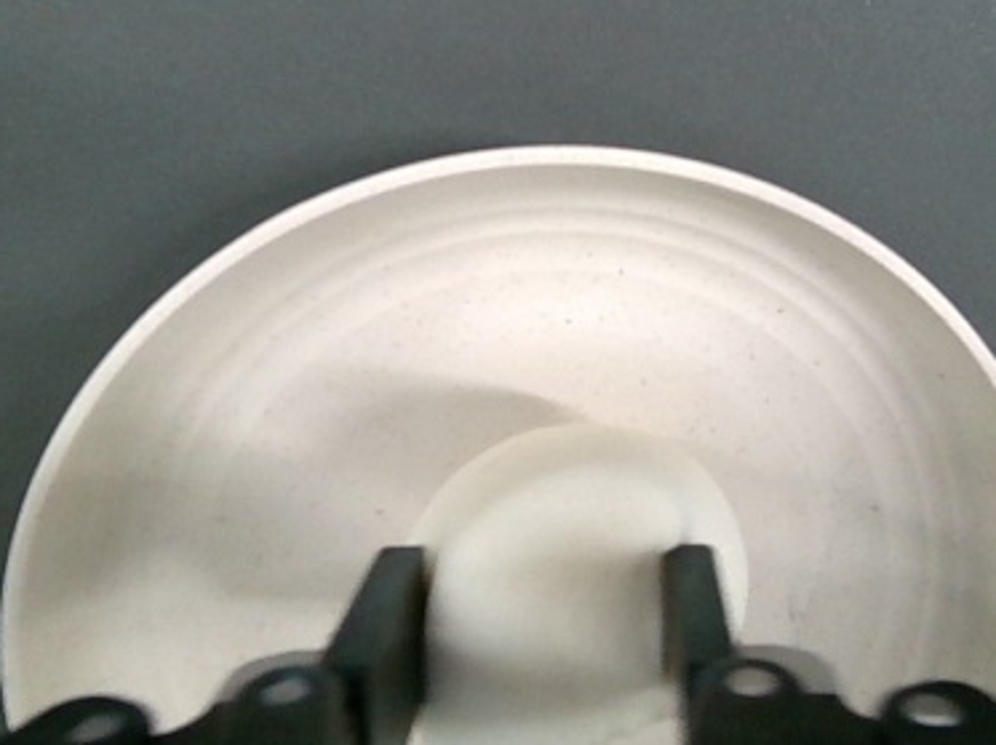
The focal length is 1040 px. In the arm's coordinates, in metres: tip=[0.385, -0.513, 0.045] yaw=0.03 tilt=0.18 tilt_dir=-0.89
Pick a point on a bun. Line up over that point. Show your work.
Bun: at (556, 540)
Going straight down, the gripper lands at: (549, 648)
Offset right in the image: about 0.002 m
Offset up in the image: about 0.023 m
Image right, in the arm's axes = (cos(yaw), sin(yaw)) = (cos(0.03), sin(0.03)) = (1.000, 0.030)
Image up, in the arm's axes = (-sin(yaw), cos(yaw)) = (-0.030, 1.000)
Move = offset right * image right + offset up * image up = 0.002 * (1.000, 0.030) + 0.023 * (-0.030, 1.000) = (0.001, 0.023) m
Goal = tip + move = (0.385, -0.513) + (0.001, 0.023) = (0.386, -0.490) m
Length of the move = sqrt(0.001^2 + 0.023^2) = 0.023 m
Lined up before moving (within 0.02 m)? 0.023 >= 0.02, so no
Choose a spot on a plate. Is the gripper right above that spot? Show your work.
Plate: at (289, 380)
Going straight down, the gripper lands at: (549, 648)
Offset right in the image: about -0.045 m
Offset up in the image: about 0.033 m
Image right, in the arm's axes = (cos(yaw), sin(yaw)) = (cos(0.03), sin(0.03)) = (1.000, 0.030)
Image up, in the arm's axes = (-sin(yaw), cos(yaw)) = (-0.030, 1.000)
Move = offset right * image right + offset up * image up = -0.045 * (1.000, 0.030) + 0.033 * (-0.030, 1.000) = (-0.046, 0.032) m
Goal = tip + move = (0.385, -0.513) + (-0.046, 0.032) = (0.339, -0.481) m
Length of the move = sqrt((-0.046)^2 + 0.032^2) = 0.056 m
Lined up (within 0.02 m)? 0.056 >= 0.02, so no
